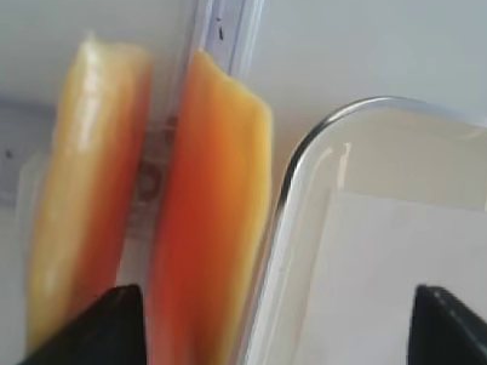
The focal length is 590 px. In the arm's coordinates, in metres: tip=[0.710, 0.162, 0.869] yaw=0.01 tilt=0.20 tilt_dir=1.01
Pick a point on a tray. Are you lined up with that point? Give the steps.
Tray: at (302, 176)
Going straight down, the gripper lands at: (247, 208)
Error right in the image: about 0.018 m
Error up in the image: about 0.011 m
Image right, in the arm's axes = (cos(yaw), sin(yaw)) = (cos(0.01), sin(0.01)) = (1.000, 0.010)
Image up, in the arm's axes = (-sin(yaw), cos(yaw)) = (-0.010, 1.000)
Move = error right * image right + error up * image up = 0.018 * (1.000, 0.010) + 0.011 * (-0.010, 1.000) = (0.018, 0.011) m
New position = tip + move = (0.710, 0.162) + (0.018, 0.011) = (0.728, 0.173) m
Length of the move = sqrt(0.018^2 + 0.011^2) = 0.021 m
Lined up (within 0.02 m)? 0.021 >= 0.02, so no
